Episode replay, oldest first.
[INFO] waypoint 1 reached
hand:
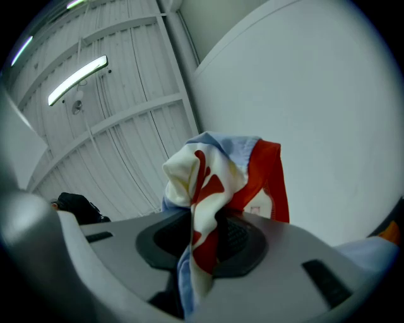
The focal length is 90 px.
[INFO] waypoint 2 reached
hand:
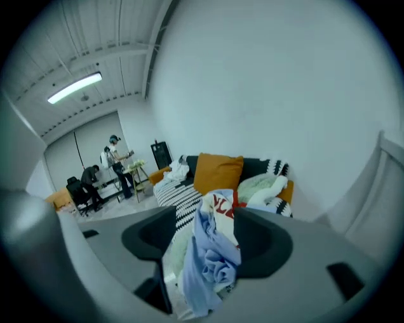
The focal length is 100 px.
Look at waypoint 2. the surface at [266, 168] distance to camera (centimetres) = 45.4
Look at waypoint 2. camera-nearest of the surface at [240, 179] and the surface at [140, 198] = surface at [240, 179]
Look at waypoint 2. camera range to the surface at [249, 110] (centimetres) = 46.4
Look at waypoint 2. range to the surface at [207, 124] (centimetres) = 79.9
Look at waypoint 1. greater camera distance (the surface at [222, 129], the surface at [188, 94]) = surface at [188, 94]
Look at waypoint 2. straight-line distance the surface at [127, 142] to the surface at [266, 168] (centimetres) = 300.0
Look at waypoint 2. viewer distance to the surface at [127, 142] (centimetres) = 219.4
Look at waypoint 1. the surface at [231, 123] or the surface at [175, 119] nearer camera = surface at [231, 123]
